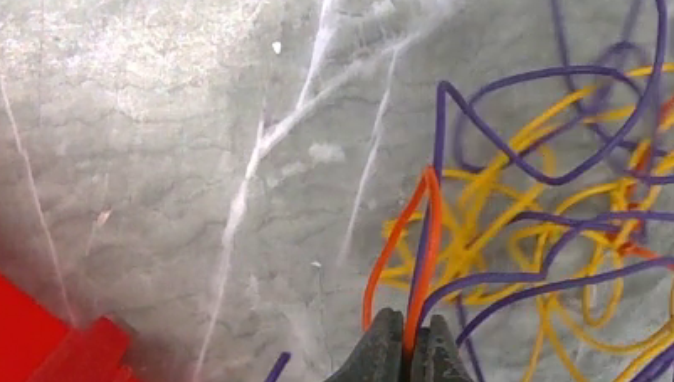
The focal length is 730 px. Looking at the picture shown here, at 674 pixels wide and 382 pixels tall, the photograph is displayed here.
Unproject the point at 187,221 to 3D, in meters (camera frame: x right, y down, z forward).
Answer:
(-0.038, 0.008, 0.199)

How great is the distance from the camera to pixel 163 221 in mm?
199

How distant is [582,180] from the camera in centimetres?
20.0

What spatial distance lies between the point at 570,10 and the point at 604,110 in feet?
0.095

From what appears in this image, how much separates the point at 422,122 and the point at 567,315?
0.072m

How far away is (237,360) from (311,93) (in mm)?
76

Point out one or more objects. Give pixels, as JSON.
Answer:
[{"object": "orange strand", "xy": [432, 226]}]

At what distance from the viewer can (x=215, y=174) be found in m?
0.197

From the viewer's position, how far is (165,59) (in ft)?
0.629

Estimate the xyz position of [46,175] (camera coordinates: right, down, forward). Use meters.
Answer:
(-0.072, -0.003, 0.196)

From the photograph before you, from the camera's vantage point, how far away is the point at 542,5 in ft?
0.631

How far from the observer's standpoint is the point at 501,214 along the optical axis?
0.660ft

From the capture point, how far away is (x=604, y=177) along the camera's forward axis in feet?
0.658

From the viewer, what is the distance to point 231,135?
0.641 feet
